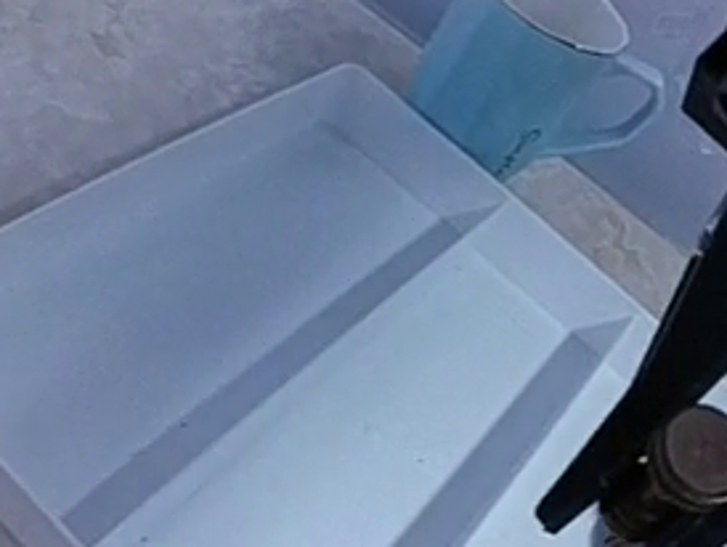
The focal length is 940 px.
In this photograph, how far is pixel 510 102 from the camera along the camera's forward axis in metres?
0.420

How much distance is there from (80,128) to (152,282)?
89 mm

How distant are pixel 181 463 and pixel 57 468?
44 mm

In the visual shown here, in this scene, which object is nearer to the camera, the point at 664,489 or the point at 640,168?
the point at 664,489

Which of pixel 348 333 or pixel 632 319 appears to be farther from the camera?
pixel 632 319

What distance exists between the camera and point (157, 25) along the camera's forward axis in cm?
46.9

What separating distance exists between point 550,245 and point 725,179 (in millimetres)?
219

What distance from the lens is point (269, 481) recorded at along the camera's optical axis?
32.2cm

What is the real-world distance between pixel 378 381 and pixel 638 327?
5.09 inches

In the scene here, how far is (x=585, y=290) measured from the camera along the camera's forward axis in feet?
1.396

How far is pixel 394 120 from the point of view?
450 mm

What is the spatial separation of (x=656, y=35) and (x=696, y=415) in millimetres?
472

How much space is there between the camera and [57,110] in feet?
1.313

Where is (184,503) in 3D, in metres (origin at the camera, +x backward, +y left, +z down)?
(-0.304, 0.061, 0.075)

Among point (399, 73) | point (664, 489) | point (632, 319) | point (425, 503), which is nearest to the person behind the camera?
point (664, 489)

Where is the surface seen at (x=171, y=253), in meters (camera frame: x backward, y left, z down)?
(-0.373, 0.078, -0.008)

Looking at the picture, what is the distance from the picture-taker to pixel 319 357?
1.211 feet

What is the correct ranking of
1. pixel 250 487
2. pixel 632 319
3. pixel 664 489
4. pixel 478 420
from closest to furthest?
1. pixel 664 489
2. pixel 250 487
3. pixel 478 420
4. pixel 632 319

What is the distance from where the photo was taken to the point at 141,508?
11.65 inches

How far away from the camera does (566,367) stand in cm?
42.2

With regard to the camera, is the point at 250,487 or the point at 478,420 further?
the point at 478,420

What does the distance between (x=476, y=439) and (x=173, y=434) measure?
0.124 m

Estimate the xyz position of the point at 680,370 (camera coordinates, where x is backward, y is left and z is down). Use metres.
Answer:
(-0.142, -0.050, 0.015)
